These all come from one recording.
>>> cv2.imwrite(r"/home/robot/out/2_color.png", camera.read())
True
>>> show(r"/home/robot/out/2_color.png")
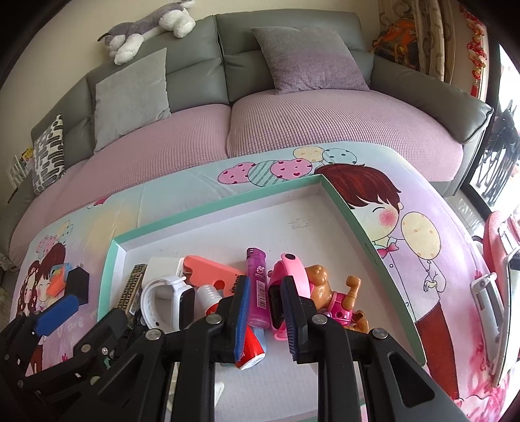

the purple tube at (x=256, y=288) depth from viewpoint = 154 mm
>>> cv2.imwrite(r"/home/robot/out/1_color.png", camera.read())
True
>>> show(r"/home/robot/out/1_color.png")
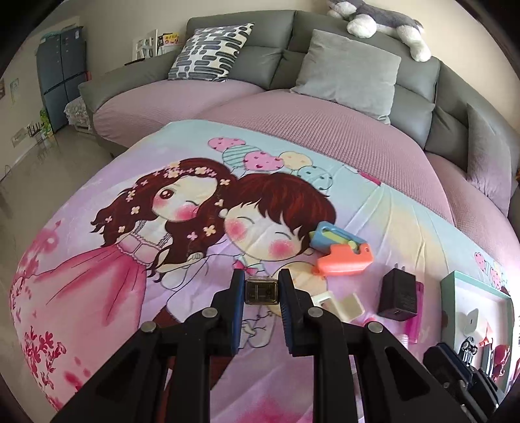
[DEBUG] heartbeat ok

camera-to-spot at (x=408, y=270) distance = 204 mm
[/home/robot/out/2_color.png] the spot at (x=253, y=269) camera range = 171 mm
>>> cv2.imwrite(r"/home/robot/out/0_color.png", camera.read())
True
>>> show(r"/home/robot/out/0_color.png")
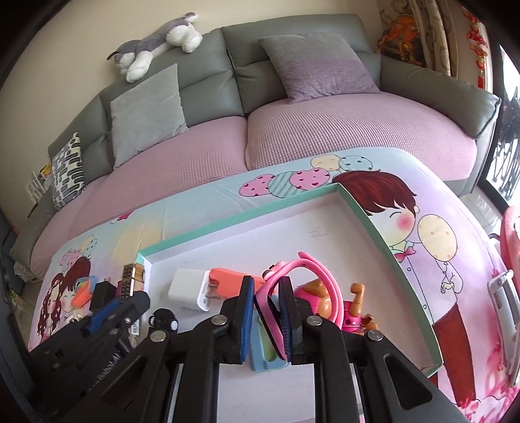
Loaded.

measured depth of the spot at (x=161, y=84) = 616 mm
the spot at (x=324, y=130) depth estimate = 408 mm
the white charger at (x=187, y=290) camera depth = 188 mm
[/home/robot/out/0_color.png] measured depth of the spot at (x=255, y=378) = 141 mm
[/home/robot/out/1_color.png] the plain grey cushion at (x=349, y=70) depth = 523 mm
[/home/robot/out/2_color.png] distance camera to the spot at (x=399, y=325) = 127 mm
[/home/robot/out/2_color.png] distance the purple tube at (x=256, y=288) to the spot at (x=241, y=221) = 101 mm
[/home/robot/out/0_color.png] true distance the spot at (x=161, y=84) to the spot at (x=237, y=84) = 347 mm
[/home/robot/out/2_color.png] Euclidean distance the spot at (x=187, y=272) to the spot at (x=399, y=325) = 201 mm
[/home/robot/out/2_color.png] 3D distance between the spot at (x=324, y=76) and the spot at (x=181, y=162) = 615 mm
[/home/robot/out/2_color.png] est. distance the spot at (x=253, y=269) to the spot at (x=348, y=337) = 111 mm
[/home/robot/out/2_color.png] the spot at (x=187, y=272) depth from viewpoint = 180 mm
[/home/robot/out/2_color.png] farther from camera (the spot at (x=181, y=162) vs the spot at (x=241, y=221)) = the spot at (x=181, y=162)
